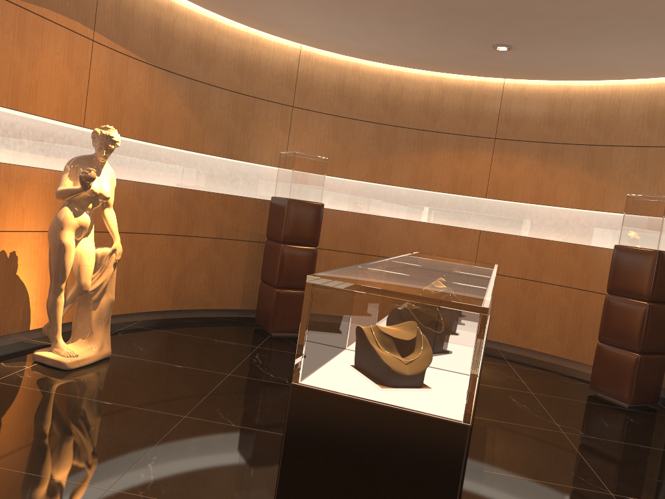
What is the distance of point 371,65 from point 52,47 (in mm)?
3825

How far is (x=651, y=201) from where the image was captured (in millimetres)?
5395

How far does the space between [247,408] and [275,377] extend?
31.8 inches

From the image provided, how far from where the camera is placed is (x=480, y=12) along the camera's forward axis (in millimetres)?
4967

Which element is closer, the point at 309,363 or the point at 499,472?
the point at 309,363

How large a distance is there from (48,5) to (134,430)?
10.8 feet

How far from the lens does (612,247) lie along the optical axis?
21.2ft

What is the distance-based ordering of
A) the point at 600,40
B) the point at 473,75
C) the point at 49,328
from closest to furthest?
the point at 49,328 → the point at 600,40 → the point at 473,75

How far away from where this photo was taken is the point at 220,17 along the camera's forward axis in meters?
6.22

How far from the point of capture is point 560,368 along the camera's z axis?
262 inches

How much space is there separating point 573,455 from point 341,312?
2.91 metres

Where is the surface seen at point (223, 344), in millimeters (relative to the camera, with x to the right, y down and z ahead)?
(-1064, 924, 5631)

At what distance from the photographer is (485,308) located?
178 centimetres

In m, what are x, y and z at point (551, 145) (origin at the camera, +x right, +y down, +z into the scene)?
(2.61, -1.24, 6.89)

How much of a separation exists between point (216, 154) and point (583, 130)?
4237 mm

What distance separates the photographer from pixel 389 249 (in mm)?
7412

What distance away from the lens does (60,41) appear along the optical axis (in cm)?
463

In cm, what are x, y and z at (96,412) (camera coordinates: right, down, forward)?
(-147, 101, 357)

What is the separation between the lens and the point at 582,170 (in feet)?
21.9

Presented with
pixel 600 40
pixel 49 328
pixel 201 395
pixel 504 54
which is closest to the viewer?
pixel 201 395

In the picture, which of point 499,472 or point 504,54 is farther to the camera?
point 504,54

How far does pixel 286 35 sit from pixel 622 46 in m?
3.45

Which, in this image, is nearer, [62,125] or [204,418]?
[204,418]
